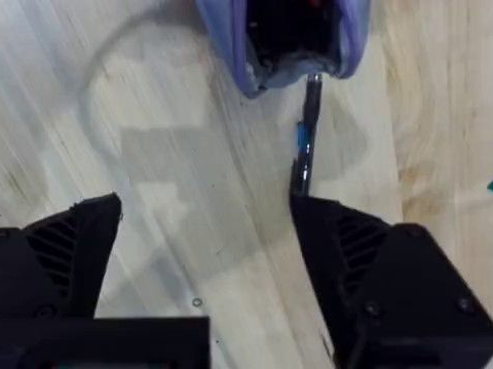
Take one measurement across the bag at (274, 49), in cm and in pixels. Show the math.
True span ≈ 7.9 cm
Endpoints: (218, 49), (363, 49)
Span in pixels = 363 − 218 = 145 px
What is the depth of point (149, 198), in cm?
35.6
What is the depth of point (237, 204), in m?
0.36
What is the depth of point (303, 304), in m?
0.41
